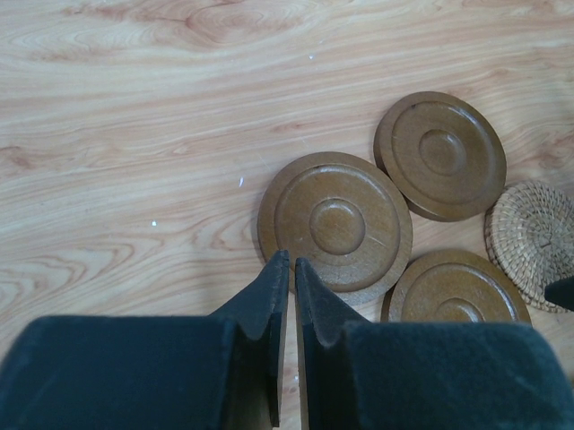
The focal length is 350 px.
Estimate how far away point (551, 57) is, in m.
0.341
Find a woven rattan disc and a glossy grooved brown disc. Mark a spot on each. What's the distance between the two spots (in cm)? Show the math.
Woven rattan disc: pixel (529, 226), depth ≈ 26.9 cm
Glossy grooved brown disc: pixel (439, 150), depth ≈ 27.7 cm
Difference across the image ≈ 9.0 cm
Depth difference = 27.7 - 26.9 = 0.8 cm
Total distance = sqrt(difference across the image^2 + depth difference^2) = sqrt(9.0^2 + 0.8^2) = 9.0 cm
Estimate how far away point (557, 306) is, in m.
0.257
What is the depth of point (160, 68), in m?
0.260
